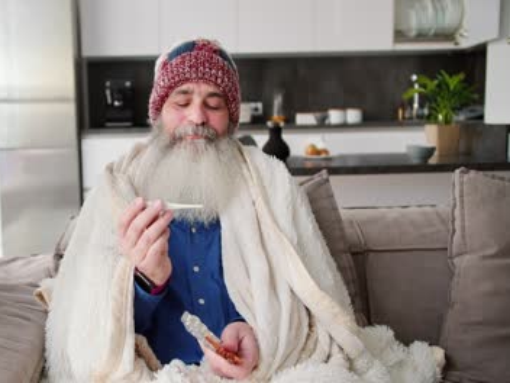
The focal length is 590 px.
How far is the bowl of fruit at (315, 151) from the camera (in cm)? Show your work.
Edge pixels: (304, 149), (330, 155)
Physical span ≈ 13.5 cm
Span in pixels = √((330 − 304)² + (155 − 149)²) = 27 px
Depth = focal length × physical span / span in pixels = 590 × 13.5 / 27 = 295.0 cm
